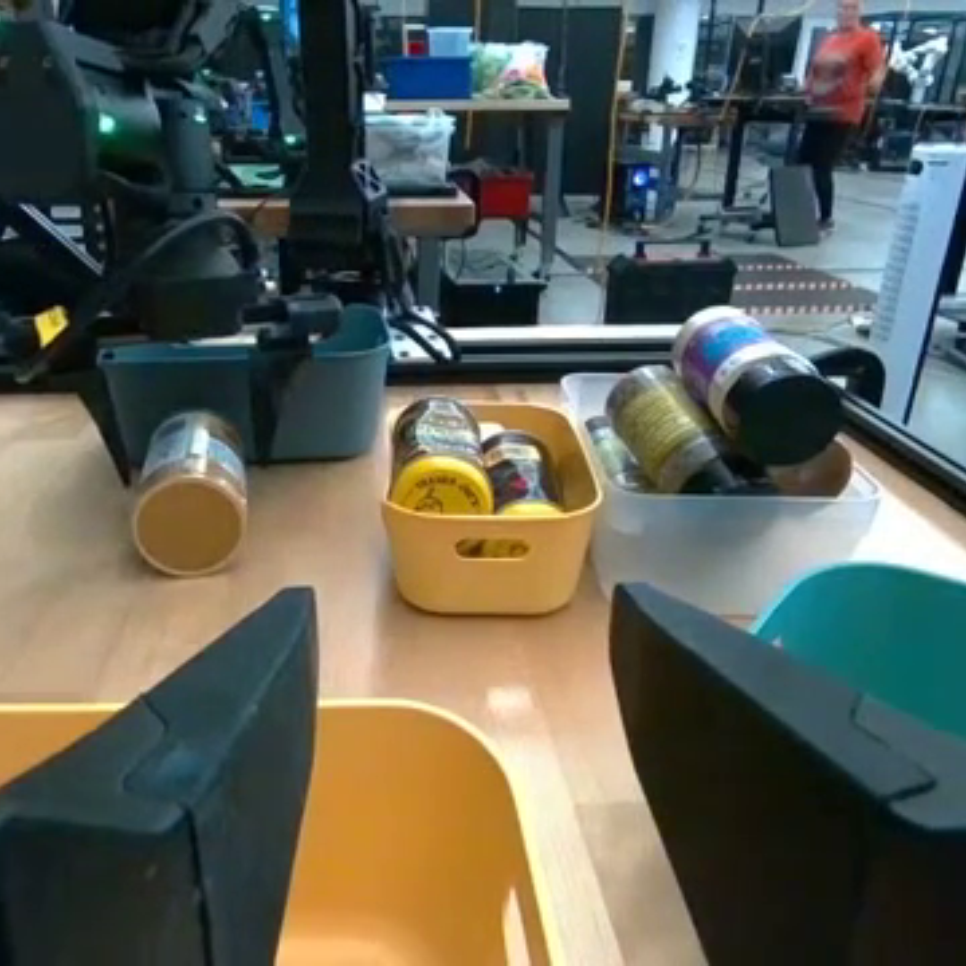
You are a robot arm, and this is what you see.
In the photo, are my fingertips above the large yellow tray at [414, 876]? yes
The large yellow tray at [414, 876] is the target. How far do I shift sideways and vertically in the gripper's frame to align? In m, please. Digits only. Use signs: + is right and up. [0.001, -0.147]
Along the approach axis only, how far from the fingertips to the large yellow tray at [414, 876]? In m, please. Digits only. 0.107
